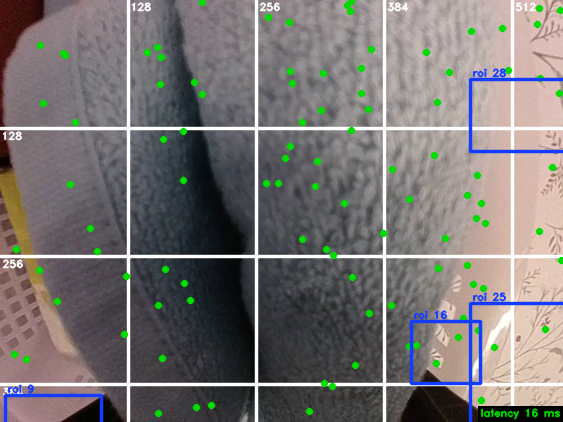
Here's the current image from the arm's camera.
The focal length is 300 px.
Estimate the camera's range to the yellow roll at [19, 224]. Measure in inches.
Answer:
It's 5.0 inches away.
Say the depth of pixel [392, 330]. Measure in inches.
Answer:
Looks like 2.0 inches.
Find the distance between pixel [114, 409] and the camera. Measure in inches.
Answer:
2.0 inches from the camera.
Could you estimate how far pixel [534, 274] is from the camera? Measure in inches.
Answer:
I'd say 6.7 inches.
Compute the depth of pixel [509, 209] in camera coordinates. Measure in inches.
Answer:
It's roughly 6.3 inches from the lens.
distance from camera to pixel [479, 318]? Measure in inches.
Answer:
Depth: 7.1 inches.
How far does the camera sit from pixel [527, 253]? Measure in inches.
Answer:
Maybe 6.5 inches.
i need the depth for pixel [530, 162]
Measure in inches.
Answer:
5.9 inches.
